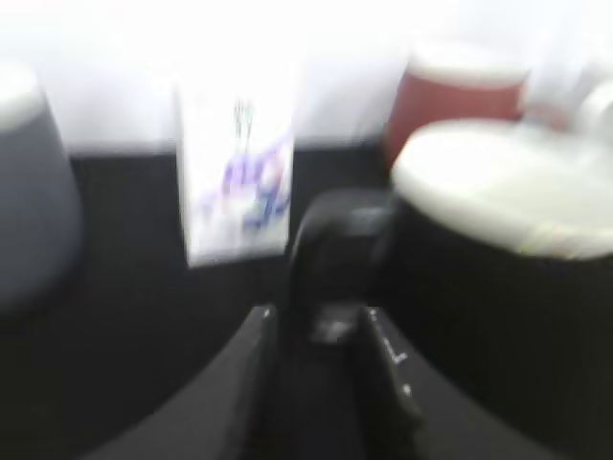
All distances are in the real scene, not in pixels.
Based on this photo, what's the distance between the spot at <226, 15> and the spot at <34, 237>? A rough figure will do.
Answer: 21 cm.
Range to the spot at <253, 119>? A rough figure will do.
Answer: 21 cm.
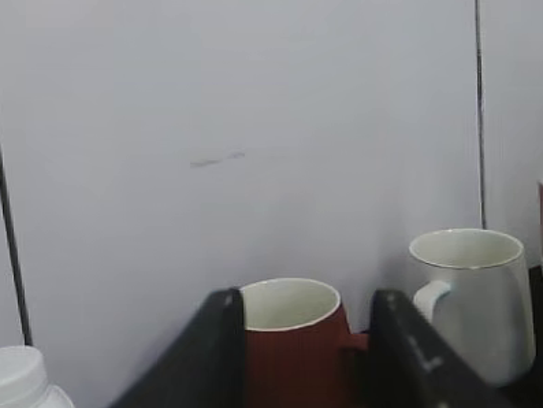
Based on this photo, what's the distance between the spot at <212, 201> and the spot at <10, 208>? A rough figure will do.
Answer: 13 cm.
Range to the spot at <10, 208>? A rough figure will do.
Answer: 41 cm.
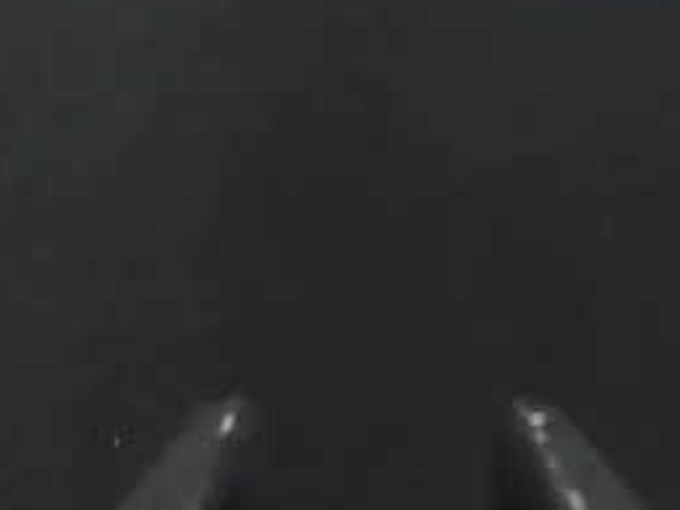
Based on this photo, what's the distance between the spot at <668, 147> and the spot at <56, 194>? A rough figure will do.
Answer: 18 cm.
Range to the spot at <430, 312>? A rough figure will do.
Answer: 34 cm.
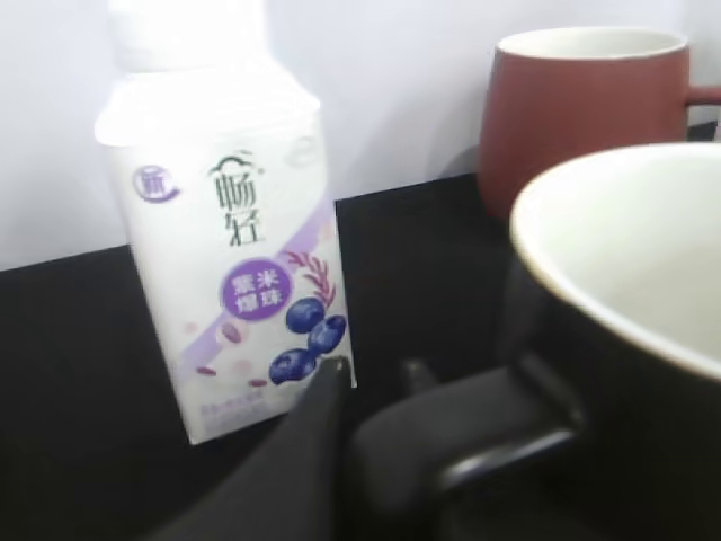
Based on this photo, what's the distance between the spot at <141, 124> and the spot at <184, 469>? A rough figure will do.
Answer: 9 cm.
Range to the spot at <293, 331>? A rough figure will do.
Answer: 16 cm.
